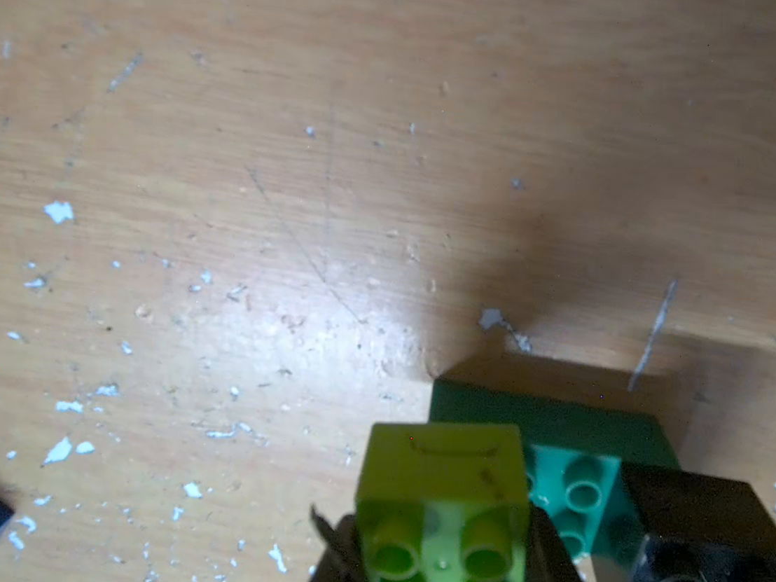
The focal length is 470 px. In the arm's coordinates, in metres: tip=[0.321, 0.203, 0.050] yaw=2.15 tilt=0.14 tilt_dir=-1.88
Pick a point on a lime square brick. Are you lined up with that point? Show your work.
Lime square brick: pixel (441, 496)
Spot straight below the gripper: (431, 538)
Gap right in the image ≈ 0.002 m
Gap up in the image ≈ 0.018 m
Image right, in the arm's axes = (cos(yaw), sin(yaw)) = (cos(2.15), sin(2.15)) = (-0.547, 0.837)
Image up, in the arm's axes = (-sin(yaw), cos(yaw)) = (-0.837, -0.547)
Move = gap right × image right + gap up × image up = 0.002 × (-0.547, 0.837) + 0.018 × (-0.837, -0.547) = (-0.016, -0.008) m
Goal = tip + move = (0.321, 0.203) + (-0.016, -0.008) = (0.305, 0.195) m
Length of the move = √((-0.016)² + (-0.008)²) = 0.018 m
Lined up (within 0.02 m)? 0.018 < 0.02, so yes
